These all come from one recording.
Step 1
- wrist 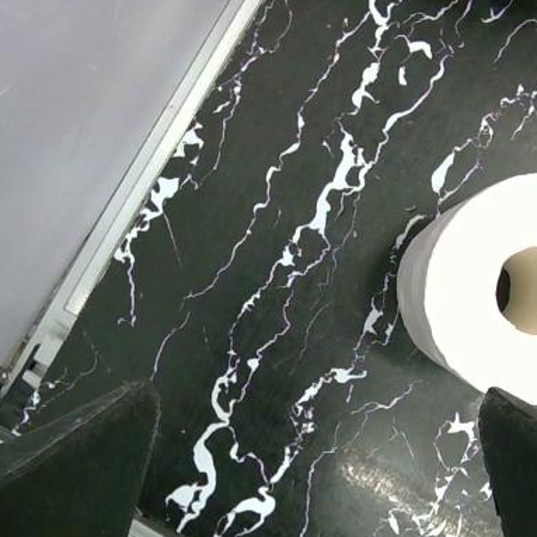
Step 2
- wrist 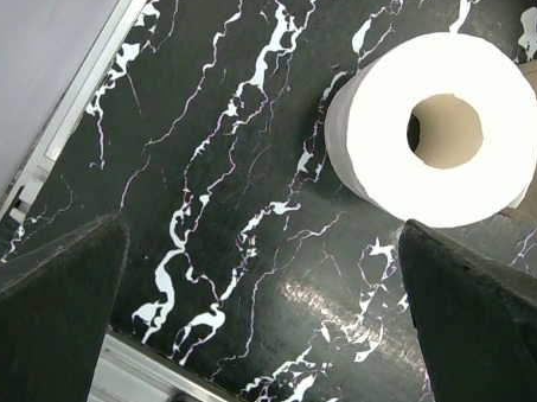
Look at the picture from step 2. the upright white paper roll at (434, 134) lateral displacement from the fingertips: right 114 mm
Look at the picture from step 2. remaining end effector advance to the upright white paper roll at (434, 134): 135 mm
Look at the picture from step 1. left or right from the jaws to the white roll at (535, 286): right
